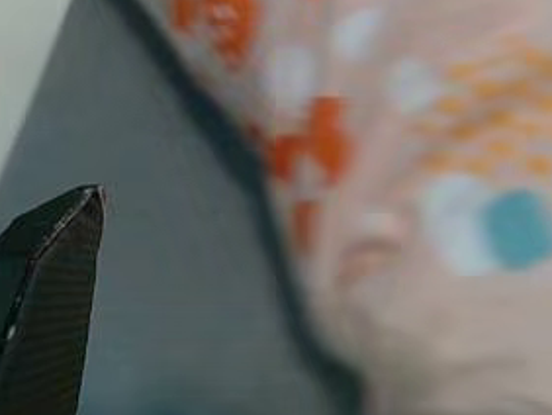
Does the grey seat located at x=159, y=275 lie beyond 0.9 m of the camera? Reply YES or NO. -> NO
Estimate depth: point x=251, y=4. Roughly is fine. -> 31 cm
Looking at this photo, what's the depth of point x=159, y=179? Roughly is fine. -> 44 cm
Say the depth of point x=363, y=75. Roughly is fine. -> 26 cm
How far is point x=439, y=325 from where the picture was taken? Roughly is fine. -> 23 cm
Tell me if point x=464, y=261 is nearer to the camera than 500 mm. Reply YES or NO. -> YES
